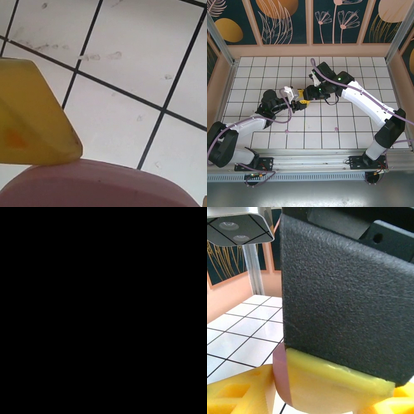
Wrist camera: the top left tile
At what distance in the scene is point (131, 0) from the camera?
12.37 inches

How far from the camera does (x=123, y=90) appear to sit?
0.323 m

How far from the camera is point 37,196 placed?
72mm

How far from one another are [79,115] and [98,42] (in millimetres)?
78

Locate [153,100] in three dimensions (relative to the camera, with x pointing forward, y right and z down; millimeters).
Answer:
(312, 47, -3)

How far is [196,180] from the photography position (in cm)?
30.1

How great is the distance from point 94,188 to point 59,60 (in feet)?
0.943

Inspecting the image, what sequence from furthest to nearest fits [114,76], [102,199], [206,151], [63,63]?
[63,63] > [114,76] > [206,151] > [102,199]

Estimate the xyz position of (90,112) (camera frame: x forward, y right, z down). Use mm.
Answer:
(339, -14, 9)

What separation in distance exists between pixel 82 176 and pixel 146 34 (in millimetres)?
254

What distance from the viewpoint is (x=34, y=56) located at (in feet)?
1.185

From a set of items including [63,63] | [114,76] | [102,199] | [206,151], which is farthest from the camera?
[63,63]

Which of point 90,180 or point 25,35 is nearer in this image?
point 90,180

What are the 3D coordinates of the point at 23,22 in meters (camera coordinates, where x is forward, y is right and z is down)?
(0.365, -0.090, -0.091)

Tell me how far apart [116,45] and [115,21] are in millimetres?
24

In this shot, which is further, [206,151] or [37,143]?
[206,151]

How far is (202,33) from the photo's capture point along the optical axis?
29.1cm

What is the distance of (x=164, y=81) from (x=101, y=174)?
0.789 ft

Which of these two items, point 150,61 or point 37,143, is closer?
point 37,143

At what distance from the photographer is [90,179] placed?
7.3 centimetres

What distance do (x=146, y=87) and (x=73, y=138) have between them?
0.231m

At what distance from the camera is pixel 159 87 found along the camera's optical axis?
309mm

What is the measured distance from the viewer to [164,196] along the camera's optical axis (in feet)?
0.241
